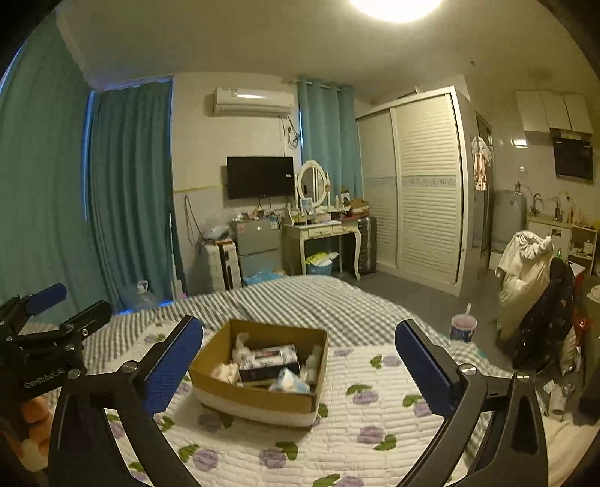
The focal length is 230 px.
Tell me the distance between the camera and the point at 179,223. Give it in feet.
6.6
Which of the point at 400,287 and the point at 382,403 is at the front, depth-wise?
point at 382,403
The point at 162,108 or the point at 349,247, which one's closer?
point at 162,108
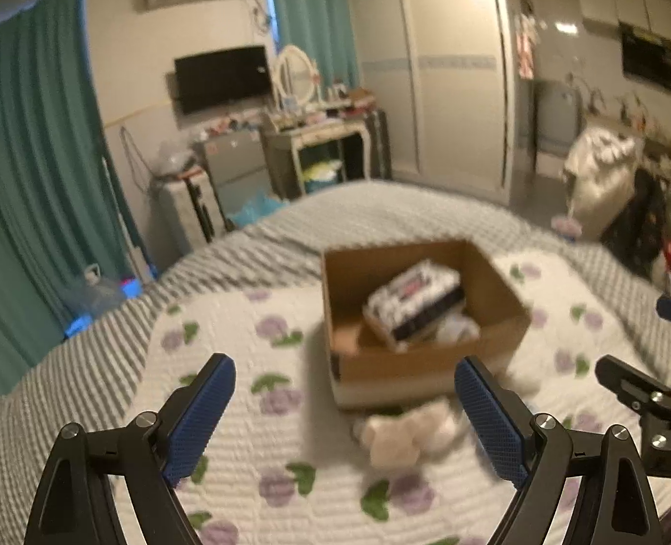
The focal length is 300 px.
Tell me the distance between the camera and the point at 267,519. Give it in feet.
0.7
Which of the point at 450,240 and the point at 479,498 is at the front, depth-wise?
point at 479,498
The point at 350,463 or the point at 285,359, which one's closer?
point at 350,463
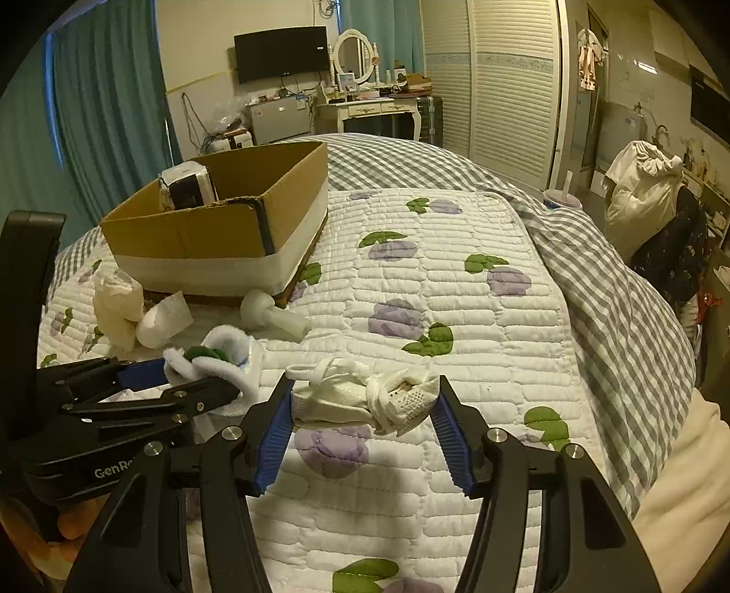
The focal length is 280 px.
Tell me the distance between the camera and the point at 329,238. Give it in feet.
1.0
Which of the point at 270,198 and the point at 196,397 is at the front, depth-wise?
point at 196,397
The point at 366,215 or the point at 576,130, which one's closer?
point at 366,215
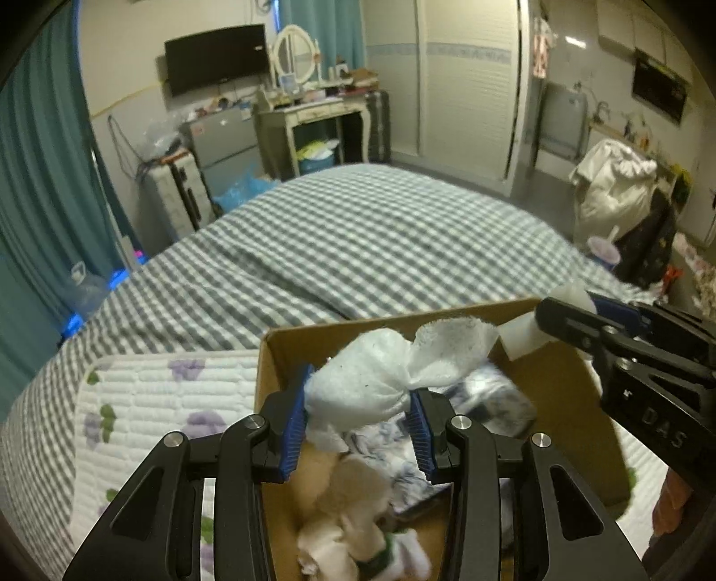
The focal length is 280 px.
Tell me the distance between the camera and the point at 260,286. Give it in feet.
1.1
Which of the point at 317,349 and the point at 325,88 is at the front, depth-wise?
point at 317,349
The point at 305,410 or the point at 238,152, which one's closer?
point at 305,410
